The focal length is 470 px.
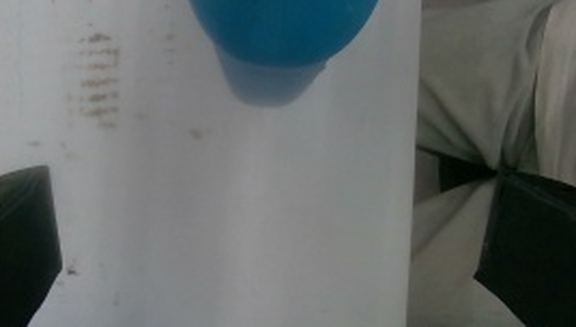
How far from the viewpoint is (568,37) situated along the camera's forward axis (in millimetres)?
469

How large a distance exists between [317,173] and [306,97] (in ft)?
0.185

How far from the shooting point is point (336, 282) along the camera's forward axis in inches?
14.06

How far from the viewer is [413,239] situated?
0.498 m

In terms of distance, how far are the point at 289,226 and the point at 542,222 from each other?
0.276 m

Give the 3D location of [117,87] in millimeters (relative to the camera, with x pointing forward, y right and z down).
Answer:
(340, -129, -58)

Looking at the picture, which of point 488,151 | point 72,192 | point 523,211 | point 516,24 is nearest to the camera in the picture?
point 523,211

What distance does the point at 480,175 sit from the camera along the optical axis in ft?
1.865

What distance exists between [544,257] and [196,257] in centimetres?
29.3

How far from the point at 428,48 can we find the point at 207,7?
0.430 meters

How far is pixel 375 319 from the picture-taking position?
360 mm

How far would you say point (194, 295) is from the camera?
0.348 meters

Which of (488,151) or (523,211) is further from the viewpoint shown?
(488,151)

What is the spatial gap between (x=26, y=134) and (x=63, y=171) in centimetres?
4.0

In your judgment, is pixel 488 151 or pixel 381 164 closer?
pixel 381 164

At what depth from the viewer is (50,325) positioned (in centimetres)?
33.9

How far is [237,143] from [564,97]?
12.32 inches

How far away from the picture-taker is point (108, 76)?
33.9cm

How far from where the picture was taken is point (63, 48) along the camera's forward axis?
0.336m

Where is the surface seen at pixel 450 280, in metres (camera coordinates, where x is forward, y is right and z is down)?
(0.489, 0.159, 0.117)

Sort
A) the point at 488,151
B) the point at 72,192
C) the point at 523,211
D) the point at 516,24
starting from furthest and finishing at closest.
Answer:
the point at 488,151 > the point at 516,24 > the point at 72,192 > the point at 523,211

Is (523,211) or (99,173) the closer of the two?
(523,211)

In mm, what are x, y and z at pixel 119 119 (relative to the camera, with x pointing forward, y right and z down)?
(340, -128, -33)
